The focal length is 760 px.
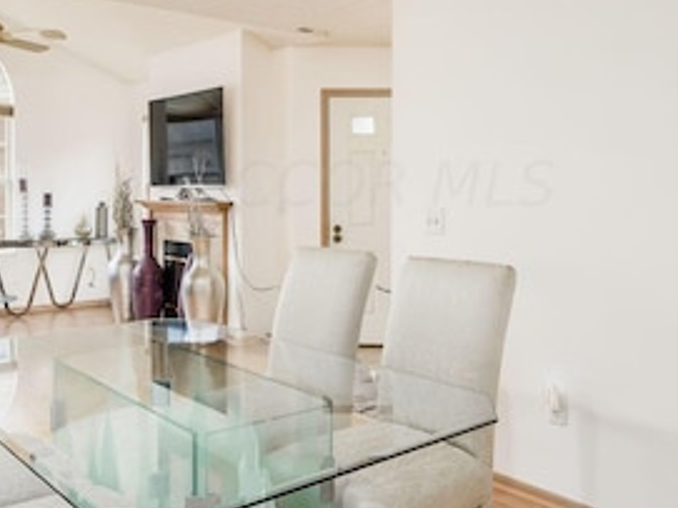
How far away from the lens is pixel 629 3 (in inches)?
99.8

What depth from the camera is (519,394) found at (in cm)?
305

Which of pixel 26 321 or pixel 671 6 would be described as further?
pixel 26 321

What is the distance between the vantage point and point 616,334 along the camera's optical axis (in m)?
2.67

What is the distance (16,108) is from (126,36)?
1.67 m

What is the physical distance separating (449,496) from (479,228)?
51.9 inches

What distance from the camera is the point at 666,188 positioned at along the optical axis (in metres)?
2.49

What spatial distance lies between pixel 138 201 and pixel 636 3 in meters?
5.77

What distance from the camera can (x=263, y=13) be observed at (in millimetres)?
4614

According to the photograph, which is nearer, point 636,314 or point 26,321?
point 636,314

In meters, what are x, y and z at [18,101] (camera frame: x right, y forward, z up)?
(-3.16, 7.71, 1.54)

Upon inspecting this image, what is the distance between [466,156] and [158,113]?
448 cm

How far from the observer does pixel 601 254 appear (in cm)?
270

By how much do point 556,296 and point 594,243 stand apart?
0.26 meters

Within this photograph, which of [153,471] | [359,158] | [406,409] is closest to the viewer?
[153,471]

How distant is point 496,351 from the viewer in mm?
2289

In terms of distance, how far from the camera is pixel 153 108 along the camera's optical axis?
279 inches

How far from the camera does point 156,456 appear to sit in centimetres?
192

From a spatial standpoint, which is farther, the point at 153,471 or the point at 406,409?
the point at 406,409

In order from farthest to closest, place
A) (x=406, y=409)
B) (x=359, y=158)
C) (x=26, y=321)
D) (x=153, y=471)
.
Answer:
(x=26, y=321), (x=359, y=158), (x=406, y=409), (x=153, y=471)

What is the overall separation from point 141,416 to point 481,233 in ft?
5.06

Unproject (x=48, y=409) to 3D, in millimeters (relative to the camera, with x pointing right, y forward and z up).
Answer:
(-852, 2386, -449)

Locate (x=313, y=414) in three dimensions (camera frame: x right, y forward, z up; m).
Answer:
(-0.06, 2.00, -0.40)
